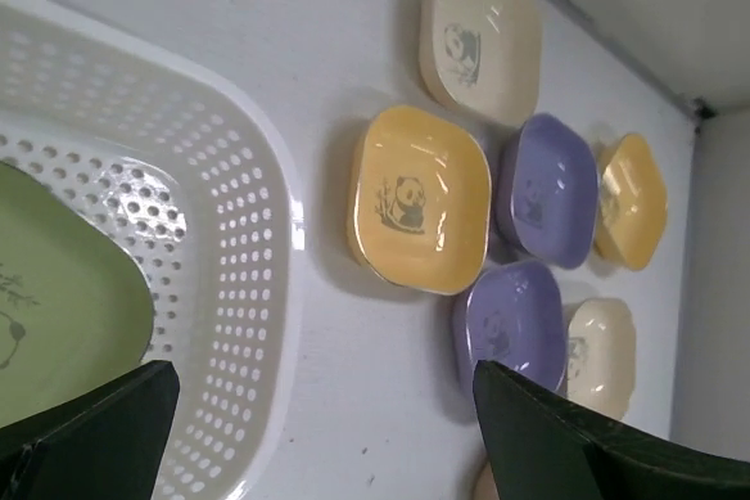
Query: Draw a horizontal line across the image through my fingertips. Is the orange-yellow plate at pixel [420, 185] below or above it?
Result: Above
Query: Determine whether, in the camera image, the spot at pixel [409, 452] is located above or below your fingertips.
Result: Below
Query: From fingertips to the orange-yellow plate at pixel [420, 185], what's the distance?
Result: Approximately 32.7cm
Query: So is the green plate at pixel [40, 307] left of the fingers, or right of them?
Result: Left
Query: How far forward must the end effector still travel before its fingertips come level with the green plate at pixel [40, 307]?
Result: Approximately 9.8cm
